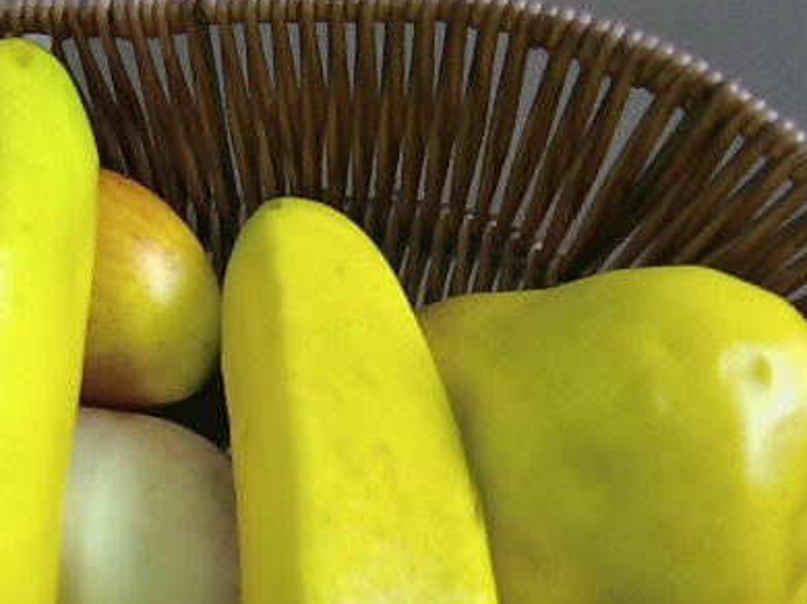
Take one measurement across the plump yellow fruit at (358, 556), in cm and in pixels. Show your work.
True size ~ 3.8 cm
Opposite edges: (241, 556), (487, 557)
Size in pixels = sqrt((487 - 241)**2 + (557 - 556)**2) = 246 px
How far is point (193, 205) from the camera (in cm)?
23.6
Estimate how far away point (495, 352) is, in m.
0.168
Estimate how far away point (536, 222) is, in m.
0.218
